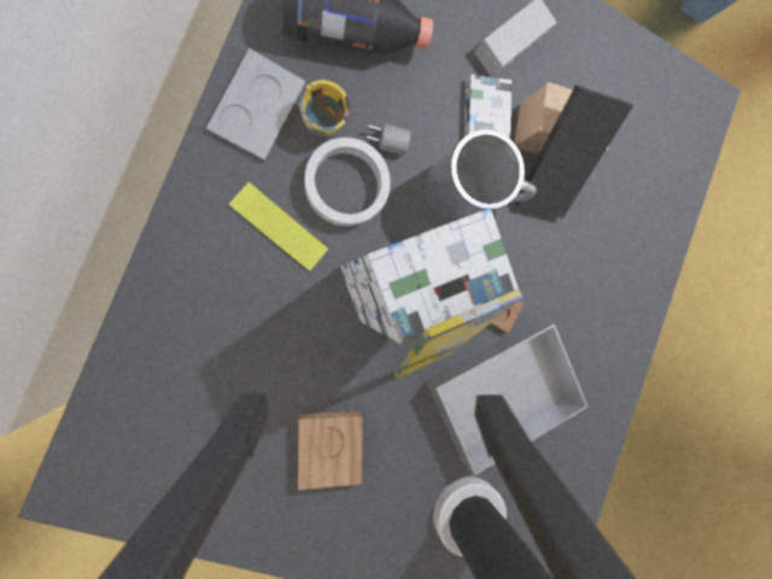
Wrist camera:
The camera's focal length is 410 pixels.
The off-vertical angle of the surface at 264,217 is 90 deg.
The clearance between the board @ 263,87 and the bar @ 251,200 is 3 cm.
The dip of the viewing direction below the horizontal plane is 77 deg.
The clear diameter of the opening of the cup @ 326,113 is 5 cm.
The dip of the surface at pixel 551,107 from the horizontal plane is 0 deg.
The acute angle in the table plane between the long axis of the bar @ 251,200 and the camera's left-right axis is 40 deg.
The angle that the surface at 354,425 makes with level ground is 0 deg.
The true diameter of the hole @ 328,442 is 4 cm.
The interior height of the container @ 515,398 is 4 cm.
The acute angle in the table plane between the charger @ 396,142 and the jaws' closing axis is 10 deg.
